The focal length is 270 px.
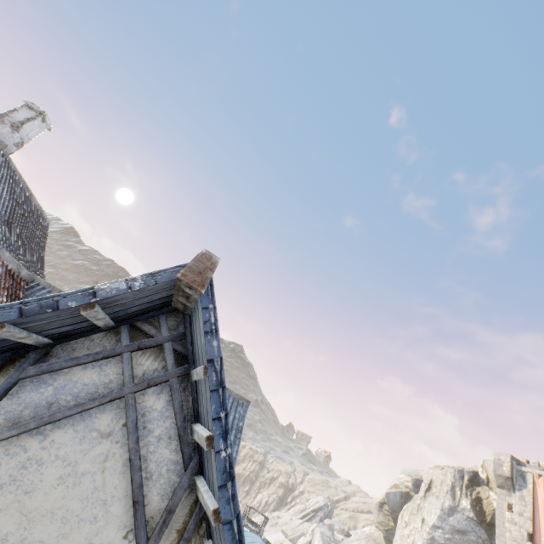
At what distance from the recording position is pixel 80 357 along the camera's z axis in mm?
2314

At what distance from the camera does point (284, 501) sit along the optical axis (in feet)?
181

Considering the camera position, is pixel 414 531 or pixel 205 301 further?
pixel 414 531

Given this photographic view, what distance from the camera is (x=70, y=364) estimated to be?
2.27 m

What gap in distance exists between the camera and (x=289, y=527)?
42.3 m

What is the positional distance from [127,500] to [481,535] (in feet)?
125

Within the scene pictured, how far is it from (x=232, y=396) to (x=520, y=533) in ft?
100.0

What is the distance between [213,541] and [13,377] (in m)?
1.99

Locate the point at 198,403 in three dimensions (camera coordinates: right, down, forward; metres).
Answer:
(-0.65, 1.16, 2.40)

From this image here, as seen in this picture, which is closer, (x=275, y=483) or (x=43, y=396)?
(x=43, y=396)

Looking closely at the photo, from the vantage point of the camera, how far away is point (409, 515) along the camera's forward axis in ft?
103

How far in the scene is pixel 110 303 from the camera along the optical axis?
77.3 inches

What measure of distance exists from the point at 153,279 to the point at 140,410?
4.12ft

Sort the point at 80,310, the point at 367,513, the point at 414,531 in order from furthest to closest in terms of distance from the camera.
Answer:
the point at 367,513 → the point at 414,531 → the point at 80,310

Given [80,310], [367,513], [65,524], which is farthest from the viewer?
[367,513]

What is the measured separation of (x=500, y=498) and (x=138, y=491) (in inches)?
1421

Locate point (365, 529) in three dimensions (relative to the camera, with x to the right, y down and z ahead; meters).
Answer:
(13.13, 36.40, 38.38)

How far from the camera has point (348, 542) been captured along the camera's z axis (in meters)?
36.2

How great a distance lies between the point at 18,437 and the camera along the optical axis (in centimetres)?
203

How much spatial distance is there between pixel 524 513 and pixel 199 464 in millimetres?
34739

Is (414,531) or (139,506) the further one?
(414,531)

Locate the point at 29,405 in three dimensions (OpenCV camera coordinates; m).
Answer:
(-1.89, 1.04, 2.12)

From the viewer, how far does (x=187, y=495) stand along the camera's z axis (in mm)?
2273
